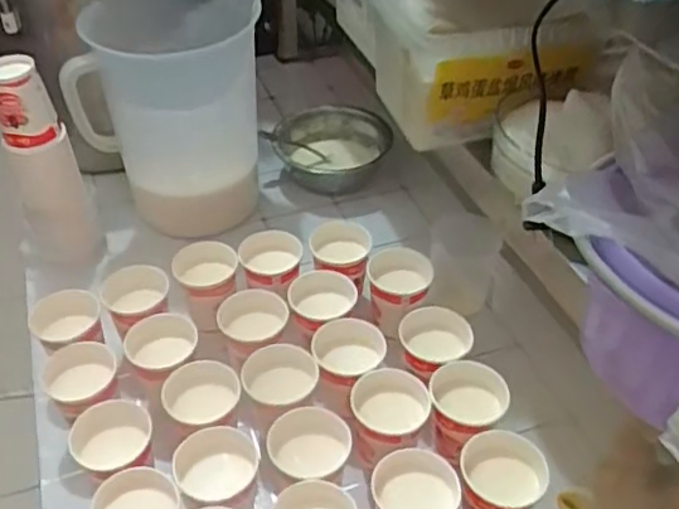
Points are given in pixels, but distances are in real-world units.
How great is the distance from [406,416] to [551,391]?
0.730 ft

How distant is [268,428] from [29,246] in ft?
1.34

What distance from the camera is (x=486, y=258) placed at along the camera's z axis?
79.1cm

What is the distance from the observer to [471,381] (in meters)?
0.66

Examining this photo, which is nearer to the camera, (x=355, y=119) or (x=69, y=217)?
(x=69, y=217)

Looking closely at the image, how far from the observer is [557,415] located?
743 millimetres

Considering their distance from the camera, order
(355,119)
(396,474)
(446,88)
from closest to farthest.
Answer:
(396,474) < (446,88) < (355,119)

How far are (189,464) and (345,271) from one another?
0.884 feet

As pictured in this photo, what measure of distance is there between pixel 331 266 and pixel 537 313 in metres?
0.23

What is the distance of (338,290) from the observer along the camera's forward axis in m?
0.74

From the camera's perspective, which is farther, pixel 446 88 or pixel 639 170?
pixel 446 88

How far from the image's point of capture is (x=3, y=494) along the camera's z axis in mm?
1509

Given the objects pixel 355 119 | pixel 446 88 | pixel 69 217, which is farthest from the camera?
pixel 355 119

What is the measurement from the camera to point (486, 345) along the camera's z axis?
0.81 meters

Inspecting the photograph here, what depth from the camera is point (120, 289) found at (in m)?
0.76

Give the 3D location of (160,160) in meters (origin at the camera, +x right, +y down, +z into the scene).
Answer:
(-0.235, -0.123, 0.939)

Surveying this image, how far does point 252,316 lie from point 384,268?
0.15 meters

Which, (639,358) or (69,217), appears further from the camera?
(69,217)

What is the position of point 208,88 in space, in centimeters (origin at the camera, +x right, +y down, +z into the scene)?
(-15.1, -19.0, 82.4)

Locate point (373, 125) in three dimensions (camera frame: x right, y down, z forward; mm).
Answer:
(49, -187, 1051)

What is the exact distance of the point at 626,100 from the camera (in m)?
0.42

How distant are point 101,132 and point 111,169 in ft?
0.34

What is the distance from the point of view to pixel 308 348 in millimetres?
701
